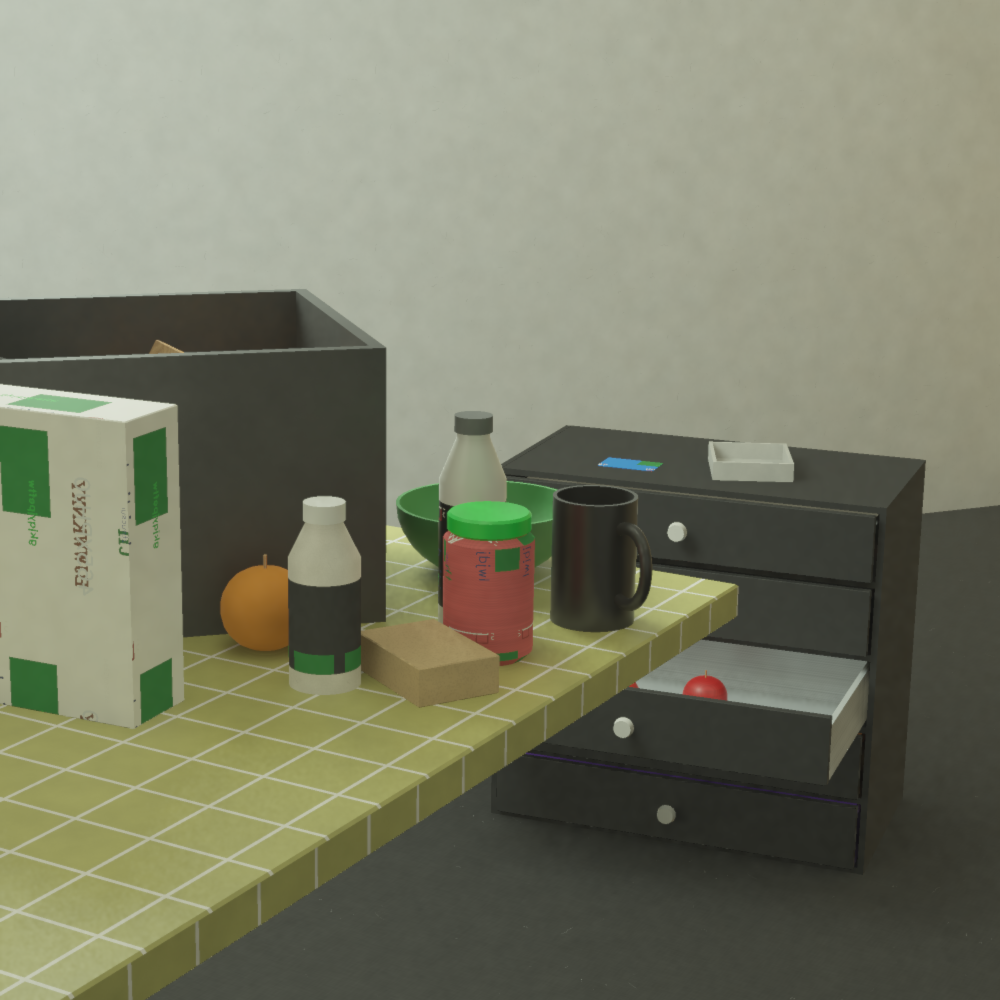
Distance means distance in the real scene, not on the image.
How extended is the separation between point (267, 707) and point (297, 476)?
21.6 cm

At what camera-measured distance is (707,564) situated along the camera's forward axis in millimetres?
2982

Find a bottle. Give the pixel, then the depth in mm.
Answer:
[324, 602], 1464 mm

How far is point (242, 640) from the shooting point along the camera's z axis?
1.555 metres

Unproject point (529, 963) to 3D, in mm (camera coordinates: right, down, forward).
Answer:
(39, 606, 2723)

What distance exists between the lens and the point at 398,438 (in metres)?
4.392

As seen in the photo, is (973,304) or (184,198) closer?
(184,198)

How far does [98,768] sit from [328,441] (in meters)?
0.360

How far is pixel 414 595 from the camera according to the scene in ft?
5.633

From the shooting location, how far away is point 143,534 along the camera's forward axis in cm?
139.2

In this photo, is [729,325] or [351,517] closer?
[351,517]

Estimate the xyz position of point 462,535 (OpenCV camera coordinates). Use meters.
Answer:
(-0.027, 0.026, 1.525)

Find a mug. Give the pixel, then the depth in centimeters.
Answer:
(597,559), 161.5 centimeters

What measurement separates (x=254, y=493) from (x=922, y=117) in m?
3.461

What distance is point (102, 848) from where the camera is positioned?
122.1cm

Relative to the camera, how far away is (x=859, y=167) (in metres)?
4.700

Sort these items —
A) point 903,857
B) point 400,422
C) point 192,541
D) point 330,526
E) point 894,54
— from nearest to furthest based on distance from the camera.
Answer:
point 330,526, point 192,541, point 903,857, point 400,422, point 894,54

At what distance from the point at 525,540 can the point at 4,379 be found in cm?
39.7

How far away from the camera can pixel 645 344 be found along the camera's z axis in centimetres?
458.2
